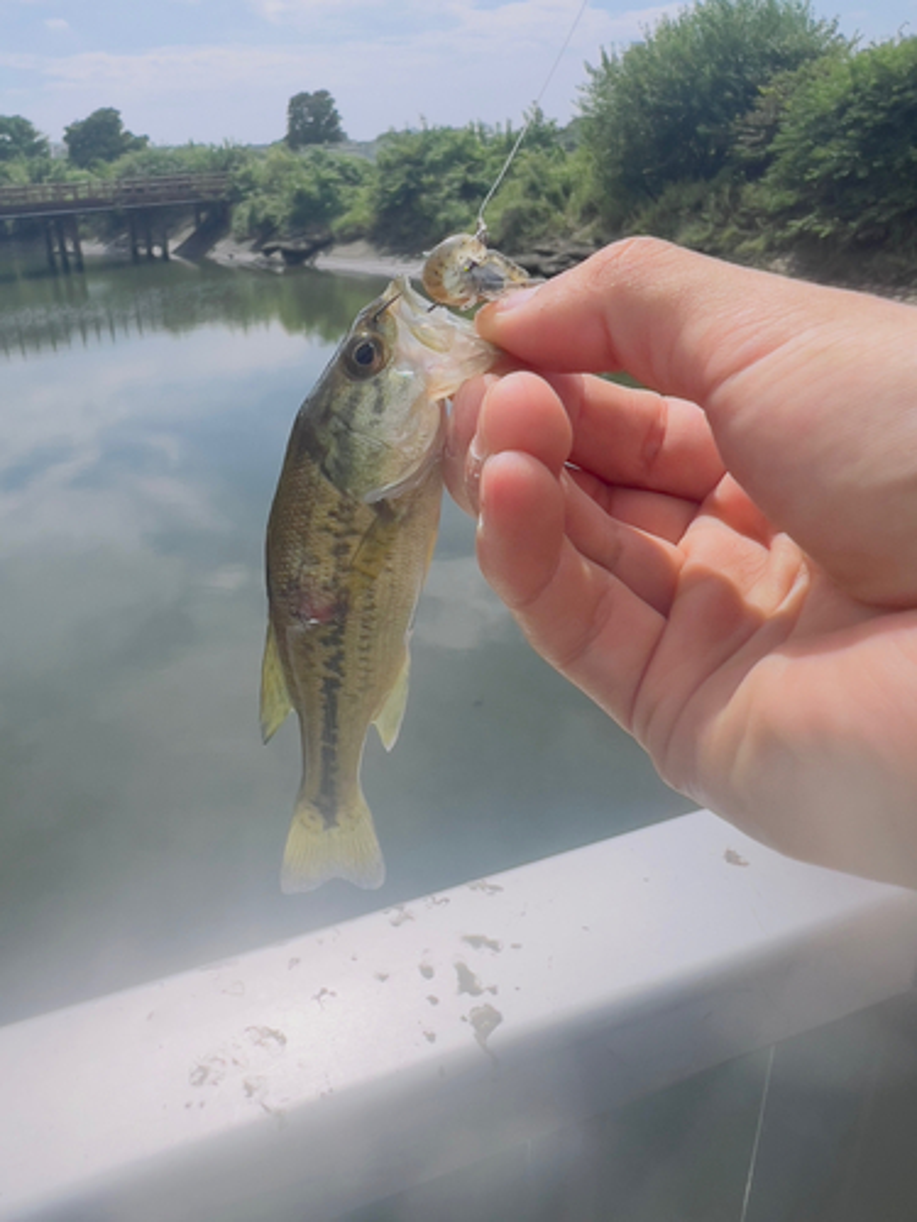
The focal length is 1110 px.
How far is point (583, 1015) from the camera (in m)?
0.173
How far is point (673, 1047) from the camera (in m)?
0.178
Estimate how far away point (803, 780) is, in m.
0.158
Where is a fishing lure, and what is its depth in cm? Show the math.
Location: (470, 272)
Endpoints: (424, 270), (529, 277)
Size in the image = √((529 - 424)² + (277 - 270)²) = 105 px
Physical size ≈ 1.9 cm
Distance from the camera = focal length · physical size / size in the image = 1110 · 1.9 / 105 = 20.1 cm
